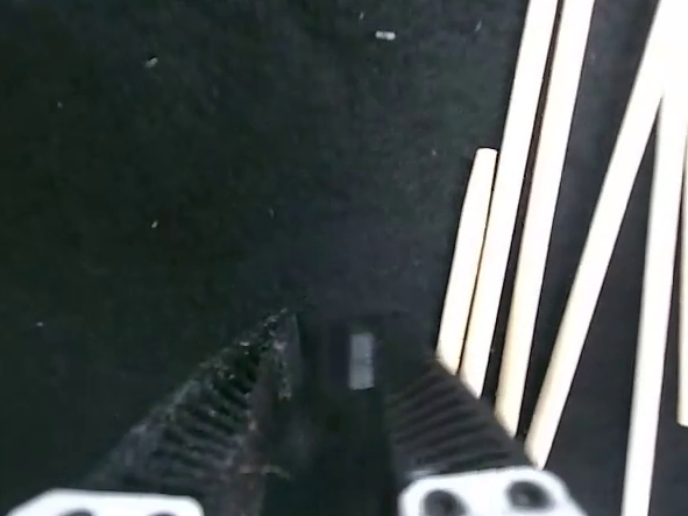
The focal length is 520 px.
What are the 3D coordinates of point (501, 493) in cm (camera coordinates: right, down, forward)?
(2.3, 3.5, 7.6)

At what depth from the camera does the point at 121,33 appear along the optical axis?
0.11 metres

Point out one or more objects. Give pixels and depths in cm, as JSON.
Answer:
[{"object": "loose chopsticks", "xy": [541, 221], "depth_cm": 12.3}]

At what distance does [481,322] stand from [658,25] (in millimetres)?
79

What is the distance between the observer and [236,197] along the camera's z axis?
0.12 metres

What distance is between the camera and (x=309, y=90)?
11.6 centimetres

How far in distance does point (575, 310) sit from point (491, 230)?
30mm

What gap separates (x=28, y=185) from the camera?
0.377 feet

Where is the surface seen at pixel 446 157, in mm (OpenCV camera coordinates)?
(24, -23, 120)

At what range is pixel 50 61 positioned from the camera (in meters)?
0.11

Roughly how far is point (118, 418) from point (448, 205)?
0.09 metres

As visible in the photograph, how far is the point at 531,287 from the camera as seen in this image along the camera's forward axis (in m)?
0.13

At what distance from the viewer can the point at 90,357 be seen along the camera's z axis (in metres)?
0.12

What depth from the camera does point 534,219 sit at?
0.404ft

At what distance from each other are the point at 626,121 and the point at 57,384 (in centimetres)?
14.5
